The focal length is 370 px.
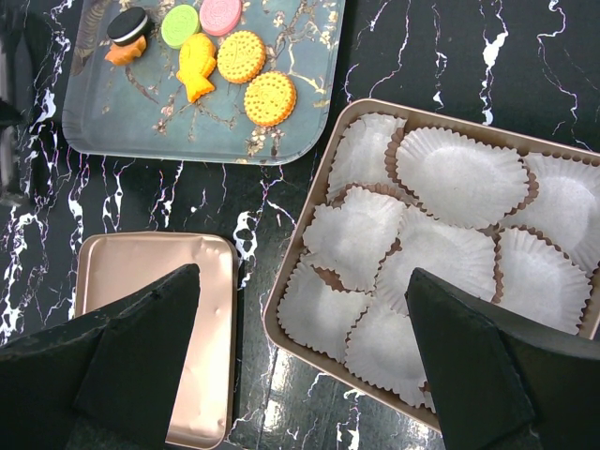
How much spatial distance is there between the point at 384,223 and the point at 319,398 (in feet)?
0.497

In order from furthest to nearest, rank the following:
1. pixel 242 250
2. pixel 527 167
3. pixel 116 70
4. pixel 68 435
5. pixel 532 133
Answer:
1. pixel 116 70
2. pixel 242 250
3. pixel 532 133
4. pixel 527 167
5. pixel 68 435

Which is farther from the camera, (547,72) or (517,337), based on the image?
(547,72)

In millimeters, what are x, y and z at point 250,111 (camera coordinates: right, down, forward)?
(-47, -105, 326)

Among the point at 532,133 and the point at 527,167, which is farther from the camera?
the point at 532,133

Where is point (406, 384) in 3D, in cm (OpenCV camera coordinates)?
(6.9, 10.5, 24.7)

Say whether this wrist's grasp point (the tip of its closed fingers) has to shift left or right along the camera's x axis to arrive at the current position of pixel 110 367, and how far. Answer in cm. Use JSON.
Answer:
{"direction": "left", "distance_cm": 4.2}

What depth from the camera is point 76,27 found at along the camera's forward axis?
43.6 cm

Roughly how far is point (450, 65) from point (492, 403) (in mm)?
277

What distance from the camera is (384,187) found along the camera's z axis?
270 millimetres

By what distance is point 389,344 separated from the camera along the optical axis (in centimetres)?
26.2

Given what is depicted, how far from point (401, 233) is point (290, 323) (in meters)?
0.107

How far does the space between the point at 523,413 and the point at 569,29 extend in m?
0.304

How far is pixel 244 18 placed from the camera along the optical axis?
34.8 cm

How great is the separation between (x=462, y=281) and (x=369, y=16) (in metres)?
0.235

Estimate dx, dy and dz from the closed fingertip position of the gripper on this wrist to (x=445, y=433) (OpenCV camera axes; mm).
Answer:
(45, 42, -40)

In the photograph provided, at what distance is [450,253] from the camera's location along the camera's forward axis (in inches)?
10.02

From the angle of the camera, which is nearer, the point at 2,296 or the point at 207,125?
the point at 207,125

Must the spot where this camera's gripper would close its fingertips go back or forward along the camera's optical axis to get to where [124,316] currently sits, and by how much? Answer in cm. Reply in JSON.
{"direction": "back", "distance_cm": 5.6}

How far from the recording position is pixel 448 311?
0.348 ft

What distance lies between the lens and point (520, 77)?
271mm

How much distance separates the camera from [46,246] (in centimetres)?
41.6

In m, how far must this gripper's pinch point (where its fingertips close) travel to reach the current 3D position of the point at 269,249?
0.176

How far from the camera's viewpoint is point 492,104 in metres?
0.275

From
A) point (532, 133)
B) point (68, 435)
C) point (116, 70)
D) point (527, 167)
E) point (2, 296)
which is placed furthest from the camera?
point (2, 296)

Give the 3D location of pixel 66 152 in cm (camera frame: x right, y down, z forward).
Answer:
(-27.5, -8.9, 42.0)

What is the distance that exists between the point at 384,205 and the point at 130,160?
0.901 ft
